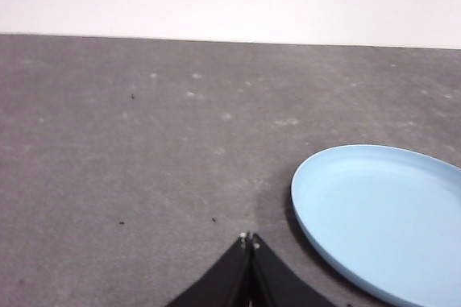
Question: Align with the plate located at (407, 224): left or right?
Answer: Right

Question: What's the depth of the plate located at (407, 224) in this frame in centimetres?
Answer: 31.8 cm

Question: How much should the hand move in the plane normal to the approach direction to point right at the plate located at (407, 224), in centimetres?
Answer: 13.6 cm to the right, then 8.2 cm down

